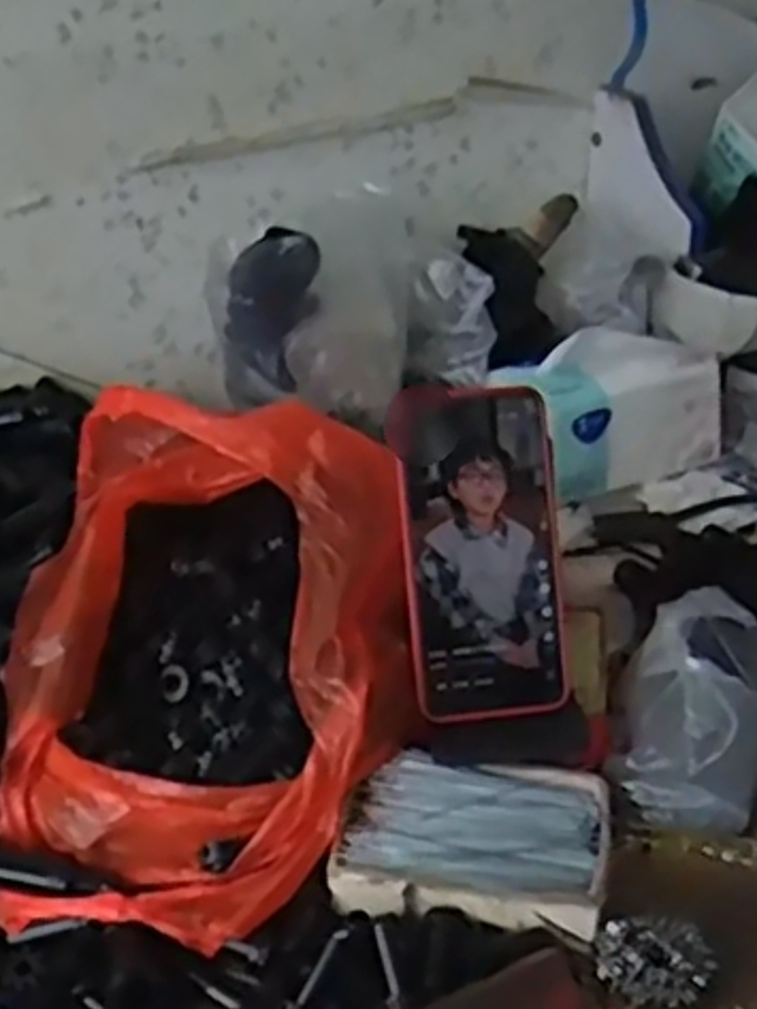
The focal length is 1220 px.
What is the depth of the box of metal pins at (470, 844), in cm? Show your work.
Opposite edges: (345, 826), (609, 860)
Physical size across the line of sight ≈ 12.7 cm
Size in pixels = √((609 − 345)² + (860 − 826)²) = 266 px
Distance from the camera = focal length × physical size / size in pixels = 1220 × 12.7 / 266 = 58.2 cm
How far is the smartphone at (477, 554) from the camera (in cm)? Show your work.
Opposite edges: (462, 387), (503, 718)
Physical size across the line of sight ≈ 16.7 cm
Size in pixels = √((503 − 462)² + (718 − 387)²) = 334 px
Distance from the camera = focal length × physical size / size in pixels = 1220 × 16.7 / 334 = 61.0 cm
